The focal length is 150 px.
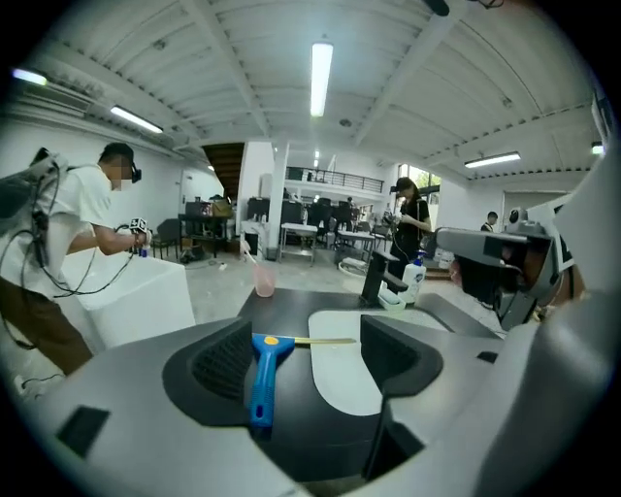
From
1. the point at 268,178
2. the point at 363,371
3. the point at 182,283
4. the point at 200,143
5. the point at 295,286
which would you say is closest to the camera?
the point at 363,371

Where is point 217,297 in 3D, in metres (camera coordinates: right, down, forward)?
(-1.244, 0.694, 1.736)

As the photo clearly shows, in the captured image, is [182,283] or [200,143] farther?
[200,143]

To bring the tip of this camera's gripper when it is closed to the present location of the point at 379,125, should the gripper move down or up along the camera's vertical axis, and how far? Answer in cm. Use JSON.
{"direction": "up", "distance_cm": 256.1}

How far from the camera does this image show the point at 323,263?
11.719ft

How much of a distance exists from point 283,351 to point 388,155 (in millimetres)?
4487

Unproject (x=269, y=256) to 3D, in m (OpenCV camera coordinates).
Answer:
(-0.953, 0.249, 3.341)

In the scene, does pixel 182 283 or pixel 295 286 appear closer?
pixel 182 283

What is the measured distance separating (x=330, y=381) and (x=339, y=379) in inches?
0.72

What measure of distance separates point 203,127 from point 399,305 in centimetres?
491.1

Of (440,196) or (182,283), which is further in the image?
(440,196)

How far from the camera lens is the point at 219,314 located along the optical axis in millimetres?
1449

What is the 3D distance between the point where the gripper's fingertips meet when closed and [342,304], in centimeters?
41.3

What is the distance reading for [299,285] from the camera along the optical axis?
7.811 ft

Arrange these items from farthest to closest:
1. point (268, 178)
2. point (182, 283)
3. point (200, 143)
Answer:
point (268, 178), point (200, 143), point (182, 283)

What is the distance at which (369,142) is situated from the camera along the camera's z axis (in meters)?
3.142

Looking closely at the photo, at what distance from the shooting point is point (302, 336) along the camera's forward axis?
332mm

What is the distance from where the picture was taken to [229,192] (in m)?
5.215

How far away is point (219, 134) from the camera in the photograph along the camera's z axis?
9.420 ft

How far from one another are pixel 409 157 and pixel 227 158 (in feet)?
17.714

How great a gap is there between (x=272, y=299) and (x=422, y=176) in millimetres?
9393

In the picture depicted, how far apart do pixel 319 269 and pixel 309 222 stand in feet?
4.087

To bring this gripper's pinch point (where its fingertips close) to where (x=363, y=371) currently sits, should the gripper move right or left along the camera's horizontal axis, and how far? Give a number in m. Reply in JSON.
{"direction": "right", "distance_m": 0.104}

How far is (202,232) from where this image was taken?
11.204 feet

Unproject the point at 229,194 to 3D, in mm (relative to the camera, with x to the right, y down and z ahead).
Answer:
(-3244, -2067, 5314)

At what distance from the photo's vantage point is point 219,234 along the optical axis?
3.617 meters

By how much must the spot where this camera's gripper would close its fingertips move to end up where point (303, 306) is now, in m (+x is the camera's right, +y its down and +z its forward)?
(-0.031, 0.140, 0.342)
